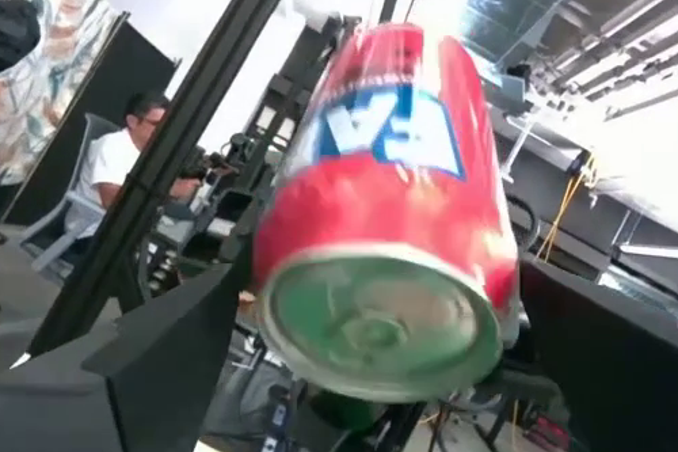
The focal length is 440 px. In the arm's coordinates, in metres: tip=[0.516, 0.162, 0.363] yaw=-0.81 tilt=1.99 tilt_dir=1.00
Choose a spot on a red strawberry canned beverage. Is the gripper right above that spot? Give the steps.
Red strawberry canned beverage: at (385, 246)
Where the gripper would land: (364, 336)
Error right in the image ~ -0.007 m, after correcting for the viewing angle (in raw pixels, the point is right of the landing spot)
Error up in the image ~ -0.023 m, after correcting for the viewing angle (in raw pixels, the point is above the landing spot)
Image right, in the arm's axes = (cos(yaw), sin(yaw)) = (cos(-0.81), sin(-0.81)) = (0.689, -0.724)
Image up, in the arm's axes = (-sin(yaw), cos(yaw)) = (0.724, 0.689)
Move = error right * image right + error up * image up = -0.007 * (0.689, -0.724) + (-0.023) * (0.724, 0.689) = (-0.021, -0.011) m
New position = tip + move = (0.516, 0.162) + (-0.021, -0.011) = (0.495, 0.151) m
Distance to move = sqrt((-0.021)**2 + (-0.011)**2) = 0.024 m
Lined up (within 0.02 m)? 0.024 >= 0.02, so no
